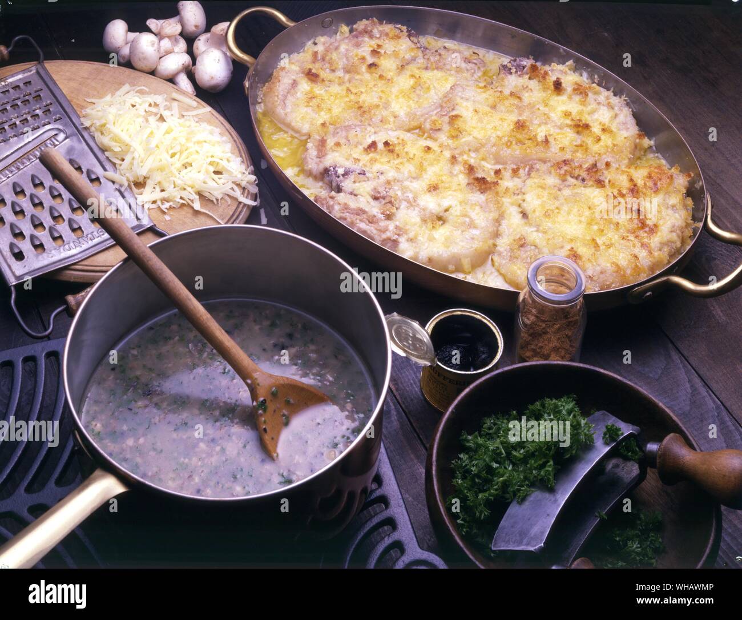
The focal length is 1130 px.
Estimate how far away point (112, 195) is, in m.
0.87
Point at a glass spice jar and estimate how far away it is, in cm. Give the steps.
Position in the image: (551, 311)
Opposite edges: (543, 359), (559, 256)
Size in the image = sqrt((559 - 543)^2 + (359 - 256)^2) = 104 px
True size ≈ 7.1 cm
Depth = focal length * true size / size in the image = 1130 * 7.1 / 104 = 77.1 cm
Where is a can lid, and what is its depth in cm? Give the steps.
Position in the image: (410, 339)
Opposite edges: (387, 314), (433, 363)
Size in the image = sqrt((433 - 387)^2 + (363 - 314)^2) = 67 px
True size ≈ 4.6 cm
Depth = focal length * true size / size in the image = 1130 * 4.6 / 67 = 77.6 cm
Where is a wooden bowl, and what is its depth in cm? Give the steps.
Position in the image: (590, 395)
Opposite edges: (443, 417), (717, 504)
Size in the image = sqrt((717 - 443)^2 + (504 - 417)^2) = 287 px
True size ≈ 18.3 cm
Depth = focal length * true size / size in the image = 1130 * 18.3 / 287 = 72.1 cm
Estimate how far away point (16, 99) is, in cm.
91.4
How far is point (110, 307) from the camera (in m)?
0.70
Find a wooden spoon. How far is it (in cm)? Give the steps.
Position in the image: (257, 380)
Opposite edges: (44, 151), (289, 420)
Size in the image = sqrt((289 - 44)^2 + (420 - 151)^2) = 364 px
True size ≈ 21.9 cm
Depth = focal length * true size / size in the image = 1130 * 21.9 / 364 = 68.0 cm
